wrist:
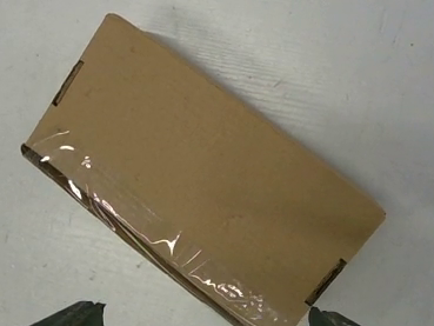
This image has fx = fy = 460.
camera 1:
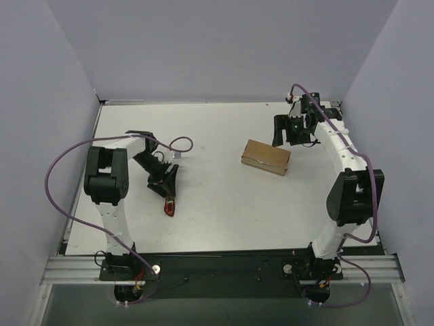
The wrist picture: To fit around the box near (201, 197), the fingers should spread 10 cm.
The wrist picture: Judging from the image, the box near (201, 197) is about 18 cm long.
